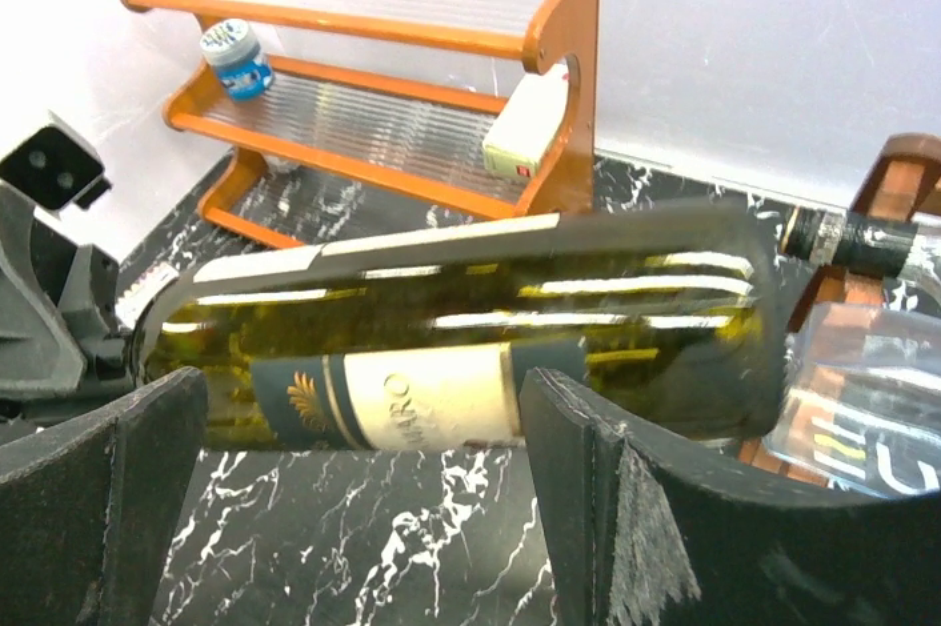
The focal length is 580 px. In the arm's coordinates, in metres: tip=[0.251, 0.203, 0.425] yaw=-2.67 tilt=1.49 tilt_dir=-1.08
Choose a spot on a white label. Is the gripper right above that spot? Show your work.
White label: pixel (431, 393)
Going straight down, the gripper lands at: (386, 412)
Offset right in the image: about 0.014 m
Offset up in the image: about 0.002 m
Image right, in the arm's axes = (cos(yaw), sin(yaw)) = (cos(-2.67), sin(-2.67)) = (-0.891, -0.454)
Image up, in the arm's axes = (-sin(yaw), cos(yaw)) = (0.454, -0.891)
Move = offset right * image right + offset up * image up = 0.014 * (-0.891, -0.454) + 0.002 * (0.454, -0.891) = (-0.012, -0.008) m
Target = tip + move = (0.251, 0.203) + (-0.012, -0.008) = (0.239, 0.195) m
Length of the move = sqrt((-0.012)^2 + (-0.008)^2) = 0.014 m
Lined up (within 0.02 m)? 0.014 < 0.02, so yes
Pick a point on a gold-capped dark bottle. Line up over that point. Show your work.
Gold-capped dark bottle: pixel (364, 342)
Going straight down, the gripper lands at: (386, 412)
Offset right in the image: about -0.003 m
Offset up in the image: about 0.017 m
Image right, in the arm's axes = (cos(yaw), sin(yaw)) = (cos(-2.67), sin(-2.67)) = (-0.891, -0.454)
Image up, in the arm's axes = (-sin(yaw), cos(yaw)) = (0.454, -0.891)
Move = offset right * image right + offset up * image up = -0.003 * (-0.891, -0.454) + 0.017 * (0.454, -0.891) = (0.010, -0.014) m
Target = tip + move = (0.251, 0.203) + (0.010, -0.014) = (0.261, 0.189) m
Length of the move = sqrt(0.010^2 + (-0.014)^2) = 0.017 m
Lined up before moving (within 0.02 m)? 0.017 < 0.02, so yes
